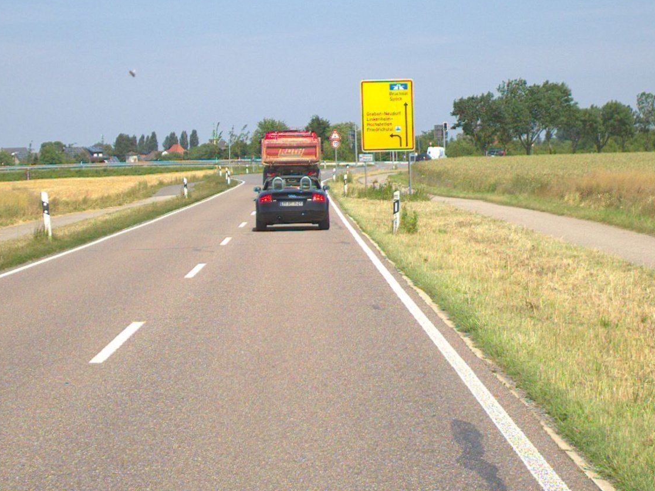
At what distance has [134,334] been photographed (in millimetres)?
18158

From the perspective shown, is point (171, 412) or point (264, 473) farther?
point (171, 412)

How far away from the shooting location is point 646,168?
71033 millimetres

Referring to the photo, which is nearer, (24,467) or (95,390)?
(24,467)

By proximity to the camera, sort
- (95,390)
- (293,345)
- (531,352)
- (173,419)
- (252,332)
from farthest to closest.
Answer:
(252,332) → (293,345) → (531,352) → (95,390) → (173,419)

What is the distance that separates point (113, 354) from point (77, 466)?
19.6ft

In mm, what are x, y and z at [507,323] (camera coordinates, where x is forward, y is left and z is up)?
(18224, -1629, -704)

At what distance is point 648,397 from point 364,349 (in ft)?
12.6

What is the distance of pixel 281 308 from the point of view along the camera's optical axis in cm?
2135

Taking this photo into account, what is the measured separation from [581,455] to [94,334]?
8349 millimetres

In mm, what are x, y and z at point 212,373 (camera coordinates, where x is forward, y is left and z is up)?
(14699, 839, -933)

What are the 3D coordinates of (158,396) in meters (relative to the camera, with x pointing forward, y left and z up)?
(13.26, 1.11, -0.99)

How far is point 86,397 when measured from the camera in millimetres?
13218

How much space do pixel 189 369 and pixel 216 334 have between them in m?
3.14

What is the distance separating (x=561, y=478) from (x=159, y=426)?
2789 millimetres

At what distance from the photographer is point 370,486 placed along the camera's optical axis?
9581 millimetres

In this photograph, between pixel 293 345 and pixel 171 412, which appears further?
pixel 293 345

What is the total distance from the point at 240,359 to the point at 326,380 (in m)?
1.60

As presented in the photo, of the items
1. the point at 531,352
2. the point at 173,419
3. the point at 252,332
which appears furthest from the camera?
the point at 252,332

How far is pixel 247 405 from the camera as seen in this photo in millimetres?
12757

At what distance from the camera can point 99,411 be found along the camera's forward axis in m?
12.5

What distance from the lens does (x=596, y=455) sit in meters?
10.8

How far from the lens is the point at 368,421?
1194cm
